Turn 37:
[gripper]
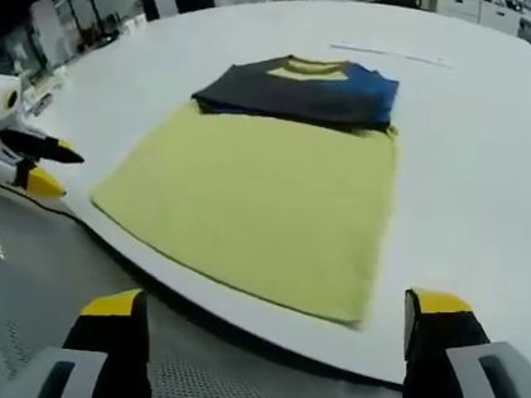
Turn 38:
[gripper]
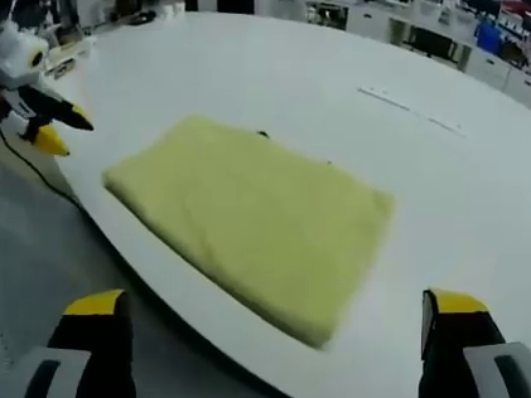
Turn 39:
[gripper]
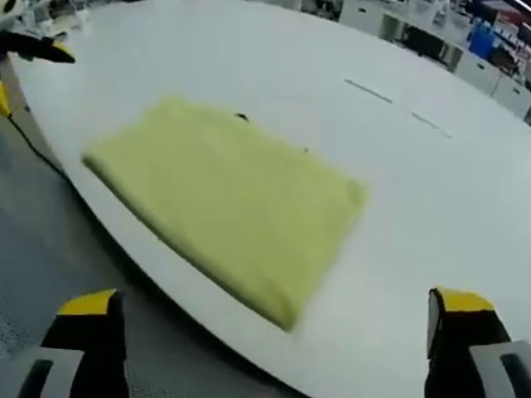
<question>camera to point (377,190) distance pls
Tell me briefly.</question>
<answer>It's roughly 34.8 cm from the lens.</answer>
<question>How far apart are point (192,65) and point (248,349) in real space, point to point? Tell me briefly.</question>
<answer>I'd say 56.5 cm.</answer>
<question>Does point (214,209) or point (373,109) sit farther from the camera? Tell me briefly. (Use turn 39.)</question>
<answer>Point (373,109), I'd say.</answer>
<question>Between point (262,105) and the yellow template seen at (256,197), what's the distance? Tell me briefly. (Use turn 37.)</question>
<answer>About 17.6 cm.</answer>
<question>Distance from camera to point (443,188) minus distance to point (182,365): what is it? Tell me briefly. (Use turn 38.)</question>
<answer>Point (443,188) is 14.0 cm farther back.</answer>
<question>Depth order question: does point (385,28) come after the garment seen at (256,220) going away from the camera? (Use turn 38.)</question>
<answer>yes</answer>
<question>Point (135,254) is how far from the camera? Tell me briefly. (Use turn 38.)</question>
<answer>Roughly 27.6 cm from the viewpoint.</answer>
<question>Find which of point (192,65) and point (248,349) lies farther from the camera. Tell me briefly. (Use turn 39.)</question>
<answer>Point (192,65) is the more distant one.</answer>
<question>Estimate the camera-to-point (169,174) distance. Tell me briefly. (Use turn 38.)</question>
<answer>Point (169,174) sits about 35.3 cm away.</answer>
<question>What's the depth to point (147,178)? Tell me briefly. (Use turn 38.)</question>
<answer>About 34.7 cm from the camera.</answer>
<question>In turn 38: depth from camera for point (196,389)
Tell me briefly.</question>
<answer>About 19.0 cm.</answer>
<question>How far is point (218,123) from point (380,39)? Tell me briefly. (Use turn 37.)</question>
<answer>roughly 46.9 cm</answer>
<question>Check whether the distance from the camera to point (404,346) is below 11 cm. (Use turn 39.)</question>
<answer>no</answer>
